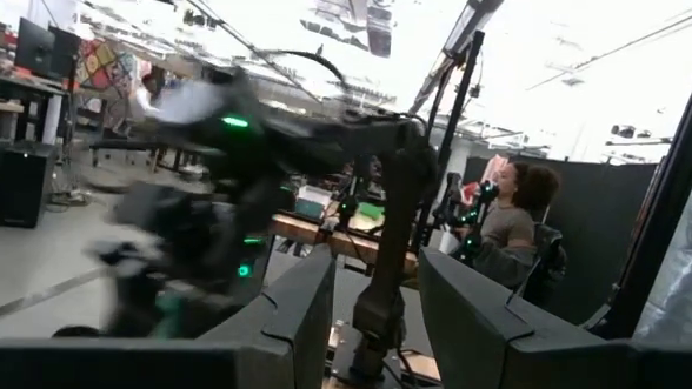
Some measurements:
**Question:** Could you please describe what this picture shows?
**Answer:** A busy indoor workspace is seen from between two dark gripper fingers, with a blurry black robot arm with green lights in front and people seated in the background.

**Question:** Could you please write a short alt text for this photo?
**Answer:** Black robot arm with glowing green lights in a cluttered workshop.

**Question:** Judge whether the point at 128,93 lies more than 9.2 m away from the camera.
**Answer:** nope

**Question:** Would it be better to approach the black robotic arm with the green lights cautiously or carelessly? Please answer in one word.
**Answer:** Cautiously

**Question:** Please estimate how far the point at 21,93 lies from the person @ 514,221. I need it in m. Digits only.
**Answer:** 4.16

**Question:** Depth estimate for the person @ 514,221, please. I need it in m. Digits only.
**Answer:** 1.89

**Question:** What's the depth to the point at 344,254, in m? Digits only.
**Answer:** 1.68

